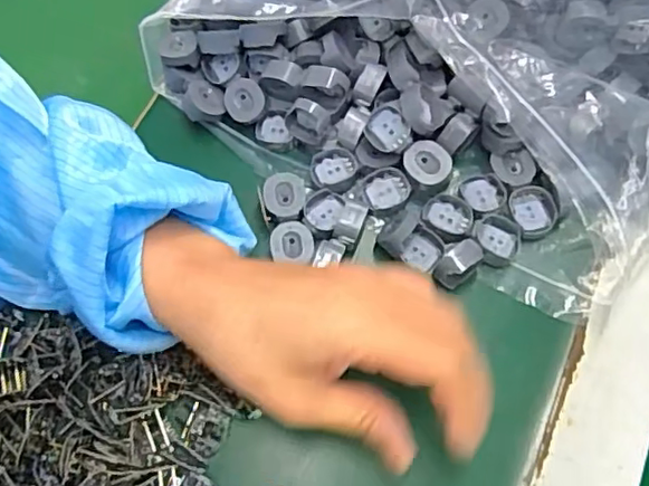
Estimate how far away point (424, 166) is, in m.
0.381
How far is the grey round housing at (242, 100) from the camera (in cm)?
41.5
